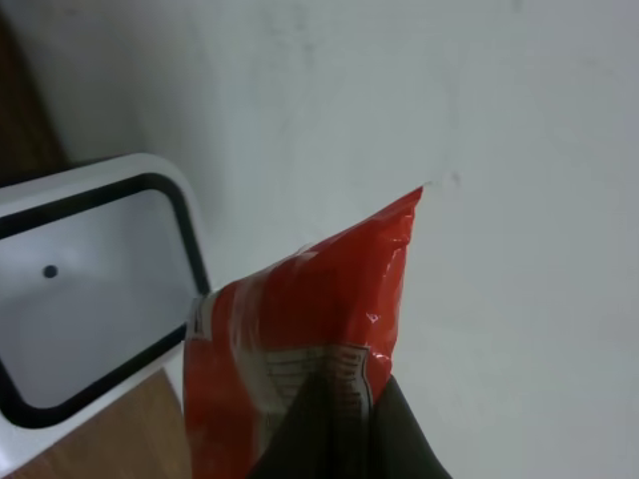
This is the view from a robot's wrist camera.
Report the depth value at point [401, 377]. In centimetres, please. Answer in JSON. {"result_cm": 25.7}
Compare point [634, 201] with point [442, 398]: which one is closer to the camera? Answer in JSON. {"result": "point [634, 201]"}
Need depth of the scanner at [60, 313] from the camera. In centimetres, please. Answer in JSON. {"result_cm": 15.6}
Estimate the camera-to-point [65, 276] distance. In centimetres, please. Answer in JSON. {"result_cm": 15.7}
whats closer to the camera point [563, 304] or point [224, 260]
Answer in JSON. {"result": "point [563, 304]"}
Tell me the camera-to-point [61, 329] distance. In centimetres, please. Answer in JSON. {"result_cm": 15.7}
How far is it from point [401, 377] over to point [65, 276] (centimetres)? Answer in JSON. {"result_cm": 18.4}
